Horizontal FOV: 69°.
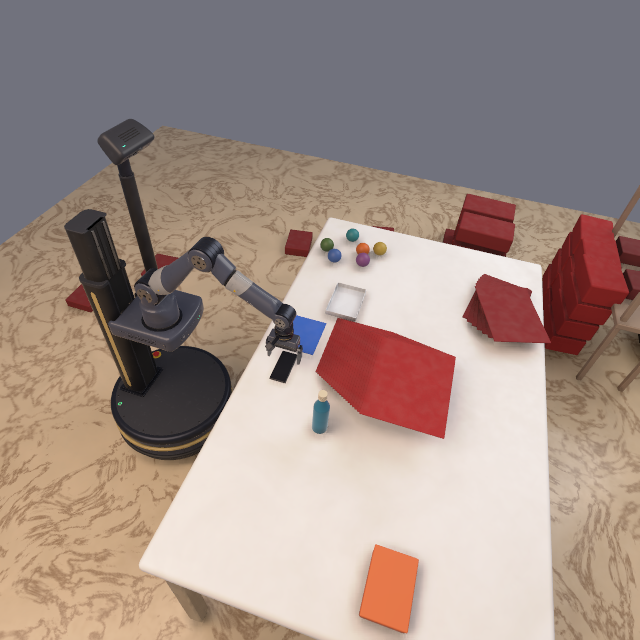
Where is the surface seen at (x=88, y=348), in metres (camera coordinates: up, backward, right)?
(-0.172, -2.779, -1.395)

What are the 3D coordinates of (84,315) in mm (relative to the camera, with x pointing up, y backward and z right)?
(29, -2962, -1513)

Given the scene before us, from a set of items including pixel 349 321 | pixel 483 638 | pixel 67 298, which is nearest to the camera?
pixel 483 638

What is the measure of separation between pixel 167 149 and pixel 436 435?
4.123m

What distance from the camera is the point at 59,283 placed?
3154mm

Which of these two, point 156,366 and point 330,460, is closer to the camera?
point 330,460

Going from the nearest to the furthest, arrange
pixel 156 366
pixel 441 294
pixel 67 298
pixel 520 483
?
1. pixel 520 483
2. pixel 441 294
3. pixel 156 366
4. pixel 67 298

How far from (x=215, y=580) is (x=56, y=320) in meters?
2.251

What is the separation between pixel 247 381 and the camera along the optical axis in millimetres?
1768

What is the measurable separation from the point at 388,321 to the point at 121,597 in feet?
5.239

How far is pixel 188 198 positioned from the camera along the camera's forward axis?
3969 millimetres

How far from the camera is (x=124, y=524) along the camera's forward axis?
2.091m

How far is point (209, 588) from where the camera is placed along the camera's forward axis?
1278mm

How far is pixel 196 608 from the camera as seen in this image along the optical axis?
1.709 m

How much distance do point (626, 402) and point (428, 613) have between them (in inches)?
83.66

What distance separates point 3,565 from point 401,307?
203.5 centimetres

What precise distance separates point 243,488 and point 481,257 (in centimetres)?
166.1

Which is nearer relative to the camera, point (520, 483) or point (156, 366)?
point (520, 483)

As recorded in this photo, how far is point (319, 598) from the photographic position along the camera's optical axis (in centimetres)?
127.6

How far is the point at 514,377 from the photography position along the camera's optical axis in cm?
185.5

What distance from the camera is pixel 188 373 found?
2379mm

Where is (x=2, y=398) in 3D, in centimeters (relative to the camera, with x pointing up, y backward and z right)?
(-42.7, -250.8, -172.6)

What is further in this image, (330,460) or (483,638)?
(330,460)
